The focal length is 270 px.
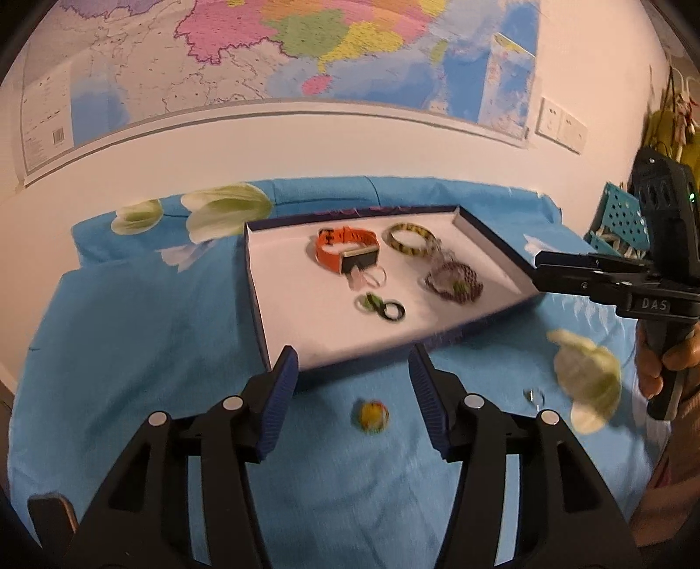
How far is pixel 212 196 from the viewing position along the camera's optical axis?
0.301 metres

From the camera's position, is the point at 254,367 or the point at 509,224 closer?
the point at 254,367

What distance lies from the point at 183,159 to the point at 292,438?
0.336 m

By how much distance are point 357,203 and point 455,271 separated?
0.561 ft

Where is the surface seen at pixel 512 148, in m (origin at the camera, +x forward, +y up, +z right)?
(0.414, 0.264, 0.314)

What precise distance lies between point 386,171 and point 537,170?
0.390 metres

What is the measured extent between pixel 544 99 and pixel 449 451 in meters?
0.629

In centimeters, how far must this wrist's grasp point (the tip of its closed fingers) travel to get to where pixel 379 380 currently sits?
6.4

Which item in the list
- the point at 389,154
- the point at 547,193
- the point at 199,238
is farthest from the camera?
the point at 547,193

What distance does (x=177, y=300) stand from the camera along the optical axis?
20.9 centimetres

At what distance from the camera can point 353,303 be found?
0.233m

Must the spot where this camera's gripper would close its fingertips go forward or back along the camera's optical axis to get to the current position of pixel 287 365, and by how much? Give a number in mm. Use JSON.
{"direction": "back", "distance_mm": 30}

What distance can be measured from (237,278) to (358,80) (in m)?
0.285

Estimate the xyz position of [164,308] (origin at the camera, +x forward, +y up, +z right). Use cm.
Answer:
(20.0, -2.4, -16.9)

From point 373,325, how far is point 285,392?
13.1cm

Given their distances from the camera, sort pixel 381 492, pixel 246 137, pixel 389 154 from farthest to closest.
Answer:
pixel 389 154 → pixel 246 137 → pixel 381 492

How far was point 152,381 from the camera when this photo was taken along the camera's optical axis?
146 millimetres

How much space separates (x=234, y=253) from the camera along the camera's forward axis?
264mm

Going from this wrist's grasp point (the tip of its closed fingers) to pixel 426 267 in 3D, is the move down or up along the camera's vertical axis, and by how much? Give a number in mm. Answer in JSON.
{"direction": "up", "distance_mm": 51}

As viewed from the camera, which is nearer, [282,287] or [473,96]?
[282,287]

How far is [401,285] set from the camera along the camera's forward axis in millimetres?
259

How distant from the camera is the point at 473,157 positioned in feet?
1.335

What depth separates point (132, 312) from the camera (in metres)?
0.188

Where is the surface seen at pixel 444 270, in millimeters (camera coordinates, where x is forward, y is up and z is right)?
(273, 13, 97)

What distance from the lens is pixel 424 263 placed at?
29.0 centimetres

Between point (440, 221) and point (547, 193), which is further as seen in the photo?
point (547, 193)

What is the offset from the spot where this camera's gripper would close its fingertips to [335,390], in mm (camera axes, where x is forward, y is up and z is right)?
(41, -38, -11)
